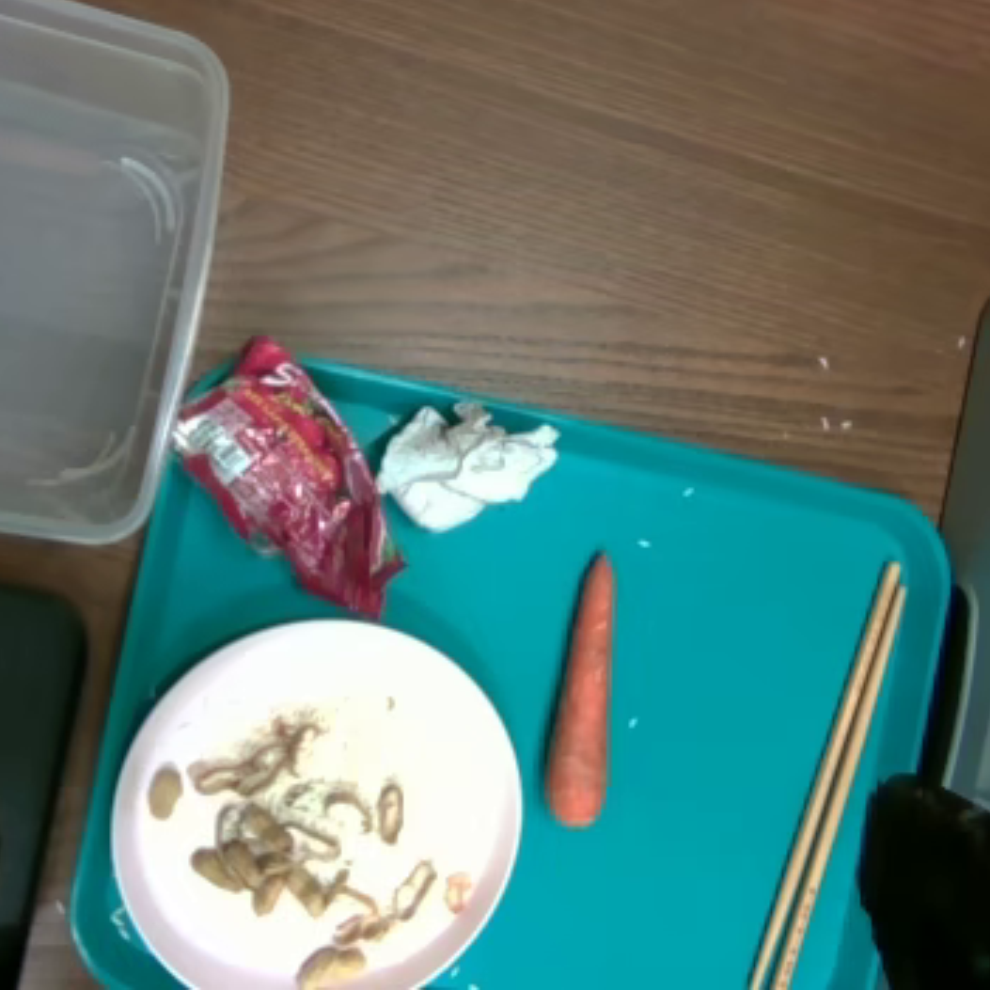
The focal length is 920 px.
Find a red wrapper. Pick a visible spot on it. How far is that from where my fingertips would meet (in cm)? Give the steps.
Where the fingertips would meet: pixel (419, 809), depth ≈ 9.5 cm
Red wrapper: pixel (266, 444), depth ≈ 40.6 cm
Ahead = object depth − fingertip depth = 40.6 − 9.5 = 31.1 cm
Right of the fingertips ≈ -7.1 cm
Down from the fingertips ≈ -5.2 cm
Total distance = √(ahead² + right² + down²) = √(31.1² + (-7.1)² + (-5.2)²) = 32.3 cm
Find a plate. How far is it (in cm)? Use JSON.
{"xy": [348, 675], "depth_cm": 42.9}
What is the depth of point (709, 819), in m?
0.477
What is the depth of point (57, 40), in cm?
32.8
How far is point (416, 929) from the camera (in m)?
0.439
